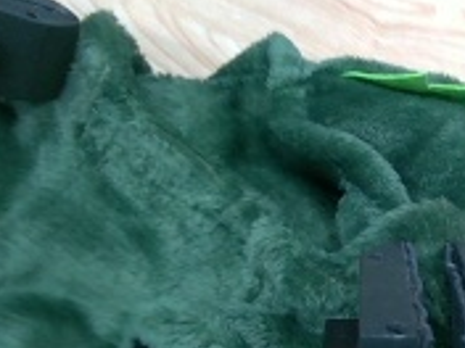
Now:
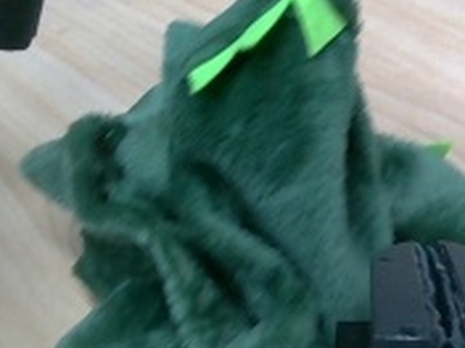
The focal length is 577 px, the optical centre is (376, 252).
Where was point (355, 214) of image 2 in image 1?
moved
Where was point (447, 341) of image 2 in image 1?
on the gripper
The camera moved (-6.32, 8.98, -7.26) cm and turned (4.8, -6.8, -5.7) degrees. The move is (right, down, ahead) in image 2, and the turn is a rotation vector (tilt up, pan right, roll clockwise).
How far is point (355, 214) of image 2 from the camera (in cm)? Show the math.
Match in image 1: it moved, so can't triangulate
Depth by eye ≈ 12.6 cm
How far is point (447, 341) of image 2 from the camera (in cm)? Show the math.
Match in image 1: it moves with the camera, so can't triangulate
Depth by eye ≈ 8.6 cm
